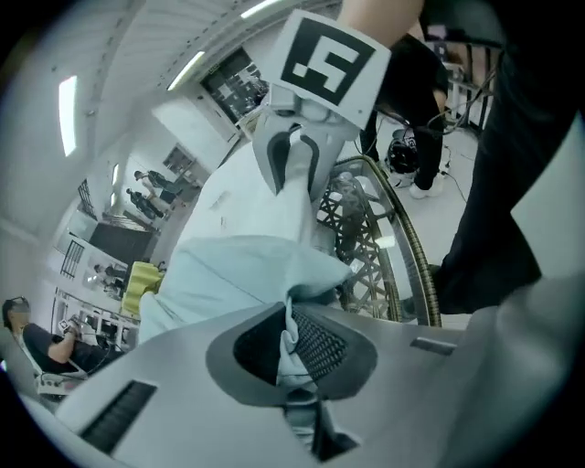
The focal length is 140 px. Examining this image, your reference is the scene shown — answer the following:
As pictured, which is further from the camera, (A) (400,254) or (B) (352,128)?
(A) (400,254)

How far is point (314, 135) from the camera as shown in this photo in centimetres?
13.4

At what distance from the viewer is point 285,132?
0.136 metres

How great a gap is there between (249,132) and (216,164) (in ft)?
7.766

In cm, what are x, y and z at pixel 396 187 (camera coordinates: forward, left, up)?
(89.6, -84.3, 36.6)

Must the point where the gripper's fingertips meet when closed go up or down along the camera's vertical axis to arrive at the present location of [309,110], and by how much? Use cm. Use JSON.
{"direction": "up", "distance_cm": 17.3}

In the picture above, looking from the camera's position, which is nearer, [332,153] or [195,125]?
[332,153]

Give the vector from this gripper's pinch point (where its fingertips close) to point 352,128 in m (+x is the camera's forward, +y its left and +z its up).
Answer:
(0.007, -0.059, 0.166)

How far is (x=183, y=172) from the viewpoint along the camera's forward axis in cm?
290.4

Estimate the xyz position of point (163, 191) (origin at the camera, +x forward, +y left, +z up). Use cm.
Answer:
(265.6, 316.2, 107.3)

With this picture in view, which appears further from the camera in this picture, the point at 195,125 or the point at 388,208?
the point at 195,125

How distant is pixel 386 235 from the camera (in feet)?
0.677

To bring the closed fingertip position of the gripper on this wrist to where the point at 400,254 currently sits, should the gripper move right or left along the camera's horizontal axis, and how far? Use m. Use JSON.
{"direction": "right", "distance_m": 0.168}

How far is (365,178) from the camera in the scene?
0.275 m

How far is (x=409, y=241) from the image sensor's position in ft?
0.564

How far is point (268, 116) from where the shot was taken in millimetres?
122

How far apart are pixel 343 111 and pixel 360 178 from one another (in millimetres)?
232

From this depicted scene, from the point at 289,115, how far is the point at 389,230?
8.93 inches

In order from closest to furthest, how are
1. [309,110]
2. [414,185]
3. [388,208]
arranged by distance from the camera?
[309,110] → [388,208] → [414,185]

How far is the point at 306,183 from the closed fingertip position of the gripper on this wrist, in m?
0.140

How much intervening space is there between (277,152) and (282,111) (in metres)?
0.058

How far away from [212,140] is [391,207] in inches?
186.11

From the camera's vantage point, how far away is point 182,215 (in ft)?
10.656

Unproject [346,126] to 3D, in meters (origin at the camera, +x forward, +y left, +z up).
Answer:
(0.117, -0.061, 0.114)

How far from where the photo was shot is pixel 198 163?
2940 millimetres

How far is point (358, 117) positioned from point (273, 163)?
0.112m

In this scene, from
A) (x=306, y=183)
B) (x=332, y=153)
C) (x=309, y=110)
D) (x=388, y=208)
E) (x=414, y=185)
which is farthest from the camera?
(x=414, y=185)
